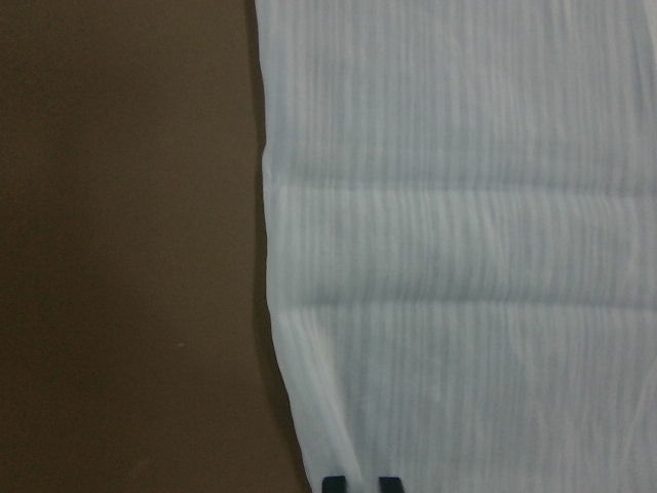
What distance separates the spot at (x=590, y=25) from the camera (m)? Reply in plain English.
The camera sees the spot at (x=590, y=25) at a depth of 0.181m.
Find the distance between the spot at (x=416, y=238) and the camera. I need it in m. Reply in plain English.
From the viewpoint of this photo, the spot at (x=416, y=238) is 0.170m away.
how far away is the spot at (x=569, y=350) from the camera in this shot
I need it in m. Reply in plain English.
By my estimate, the spot at (x=569, y=350) is 0.173m from the camera.
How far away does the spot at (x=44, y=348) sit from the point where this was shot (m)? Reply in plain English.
The spot at (x=44, y=348) sits 0.158m from the camera.
